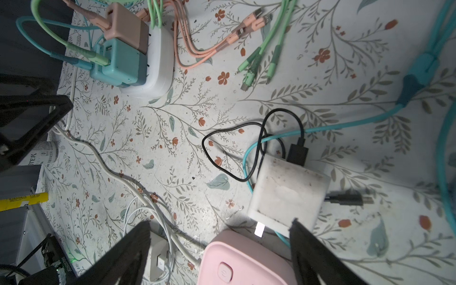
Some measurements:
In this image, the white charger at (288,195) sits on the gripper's right.
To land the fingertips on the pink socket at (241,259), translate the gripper 2cm to the right, 8cm down and 3cm forward.
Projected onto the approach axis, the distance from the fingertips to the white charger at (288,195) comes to 4cm.
